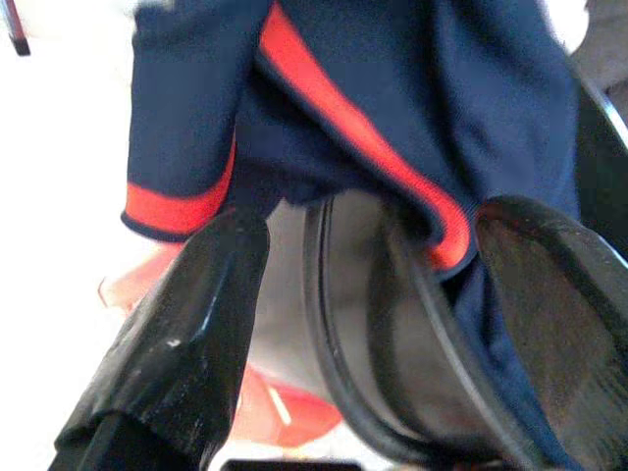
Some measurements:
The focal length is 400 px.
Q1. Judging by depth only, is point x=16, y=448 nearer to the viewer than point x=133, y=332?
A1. no

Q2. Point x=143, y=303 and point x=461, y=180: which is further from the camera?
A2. point x=461, y=180

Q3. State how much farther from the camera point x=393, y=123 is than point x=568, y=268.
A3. around 48mm

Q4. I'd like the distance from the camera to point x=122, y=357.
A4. around 57mm

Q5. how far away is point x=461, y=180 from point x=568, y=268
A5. around 58mm

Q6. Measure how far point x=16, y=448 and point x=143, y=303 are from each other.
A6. around 751mm

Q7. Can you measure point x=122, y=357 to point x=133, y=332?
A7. around 4mm

